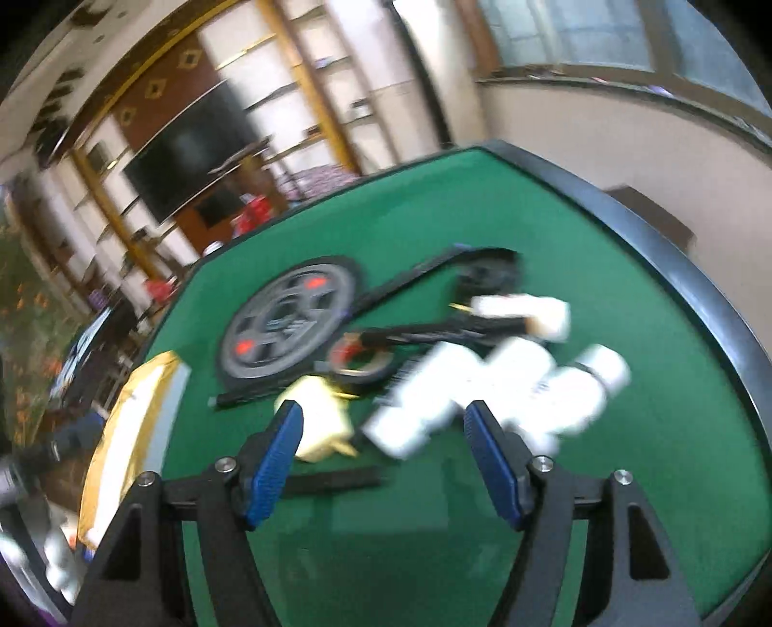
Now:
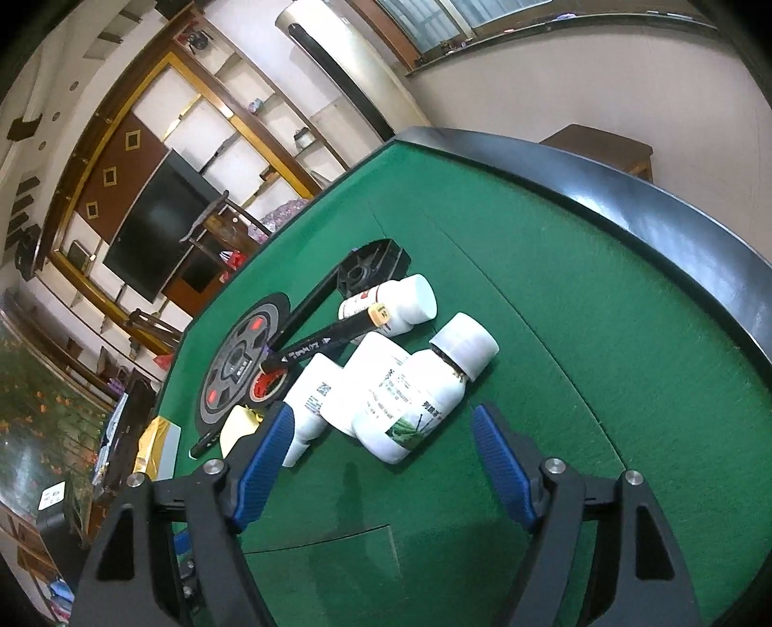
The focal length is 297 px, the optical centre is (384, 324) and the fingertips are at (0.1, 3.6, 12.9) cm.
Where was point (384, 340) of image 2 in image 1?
[537, 349]
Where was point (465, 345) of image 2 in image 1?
[612, 373]
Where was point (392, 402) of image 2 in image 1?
[549, 407]
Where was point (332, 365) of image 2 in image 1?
[474, 359]
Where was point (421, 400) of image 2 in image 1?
[581, 411]
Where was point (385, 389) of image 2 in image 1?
[538, 394]
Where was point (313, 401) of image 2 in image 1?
[448, 391]
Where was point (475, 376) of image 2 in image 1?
[613, 399]
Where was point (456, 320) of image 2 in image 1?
[599, 349]
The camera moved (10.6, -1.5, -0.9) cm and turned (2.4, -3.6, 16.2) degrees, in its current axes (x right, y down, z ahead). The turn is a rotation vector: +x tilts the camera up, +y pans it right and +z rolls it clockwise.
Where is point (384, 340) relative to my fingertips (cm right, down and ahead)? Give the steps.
In image 1: (537, 349)
Lens distortion: too large to triangulate
Depth by eye ≈ 16.5 cm
Right of the camera = (x - centre x) * depth / focal length = (384 - 384) * 16.5 / 297 = 0.0 cm
Down from the camera = (y - centre y) * depth / focal length = (340 - 324) * 16.5 / 297 = 0.9 cm
From the fingertips = (right, down, depth) - fingertips = (0.0, 0.9, 16.5) - (0.1, 3.6, 12.9) = (-0.1, -2.7, 3.6) cm
Would closing now pinch that exact spot? no
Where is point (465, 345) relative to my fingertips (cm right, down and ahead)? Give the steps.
In image 1: (612, 373)
Lens distortion: too large to triangulate
Depth by eye ≈ 13.3 cm
Right of the camera = (x - centre x) * depth / focal length = (465 - 384) * 13.3 / 297 = 3.6 cm
Down from the camera = (y - centre y) * depth / focal length = (345 - 324) * 13.3 / 297 = 0.9 cm
From the fingertips = (right, down, depth) - fingertips = (3.6, 0.9, 13.3) - (0.1, 3.6, 12.9) = (3.5, -2.7, 0.4) cm
Would closing now pinch that exact spot? no
